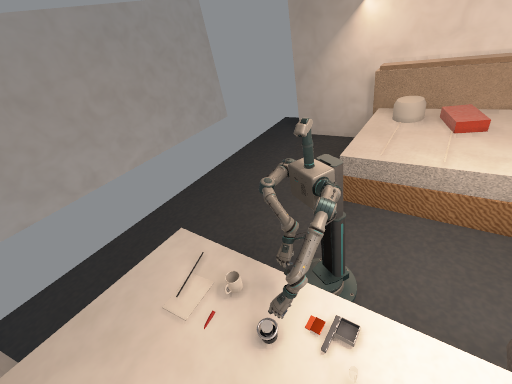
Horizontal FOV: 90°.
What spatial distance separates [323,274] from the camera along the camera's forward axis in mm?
2140

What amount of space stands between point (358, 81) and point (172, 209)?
3460 mm

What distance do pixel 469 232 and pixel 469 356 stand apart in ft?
5.994

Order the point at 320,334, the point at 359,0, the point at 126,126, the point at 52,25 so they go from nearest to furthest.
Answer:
1. the point at 320,334
2. the point at 359,0
3. the point at 52,25
4. the point at 126,126

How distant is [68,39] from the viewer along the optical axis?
3.991m

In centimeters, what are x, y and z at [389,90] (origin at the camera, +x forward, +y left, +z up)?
(361.9, -189.4, 144.0)

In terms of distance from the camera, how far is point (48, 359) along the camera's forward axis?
134.2 cm

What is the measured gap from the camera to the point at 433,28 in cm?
317.7

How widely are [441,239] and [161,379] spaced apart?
8.315ft

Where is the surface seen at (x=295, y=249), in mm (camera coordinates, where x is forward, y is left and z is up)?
(2630, -407, -593)

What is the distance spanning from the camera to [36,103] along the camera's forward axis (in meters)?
3.839

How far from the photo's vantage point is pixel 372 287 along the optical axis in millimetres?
2130

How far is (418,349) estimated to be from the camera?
107.1 centimetres

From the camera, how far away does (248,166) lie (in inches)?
171.79

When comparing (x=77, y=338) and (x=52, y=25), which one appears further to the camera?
(x=52, y=25)

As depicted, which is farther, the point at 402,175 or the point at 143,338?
the point at 402,175

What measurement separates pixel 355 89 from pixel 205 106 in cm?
372.3

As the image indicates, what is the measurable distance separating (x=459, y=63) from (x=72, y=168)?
585.5 centimetres

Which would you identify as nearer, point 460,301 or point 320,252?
point 460,301

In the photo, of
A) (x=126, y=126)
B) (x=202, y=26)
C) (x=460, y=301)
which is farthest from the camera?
(x=202, y=26)

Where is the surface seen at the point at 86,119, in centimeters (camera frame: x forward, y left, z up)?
(440.0, 292.4, 125.1)

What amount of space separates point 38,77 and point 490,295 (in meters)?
5.885

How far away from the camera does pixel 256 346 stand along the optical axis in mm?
1202
